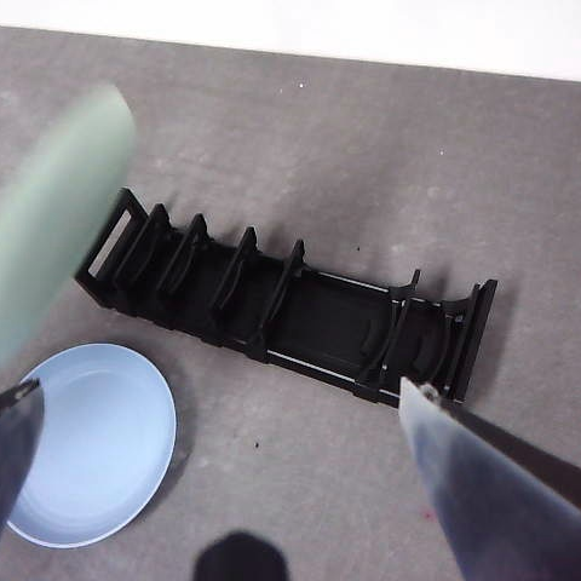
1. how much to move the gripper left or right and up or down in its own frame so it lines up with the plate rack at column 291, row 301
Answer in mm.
Right: 62 mm, down: 150 mm.
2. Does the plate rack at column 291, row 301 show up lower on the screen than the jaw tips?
No.
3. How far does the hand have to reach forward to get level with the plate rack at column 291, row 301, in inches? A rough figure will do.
About 16 in.
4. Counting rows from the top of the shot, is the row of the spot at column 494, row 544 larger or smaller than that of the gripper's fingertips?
Larger.
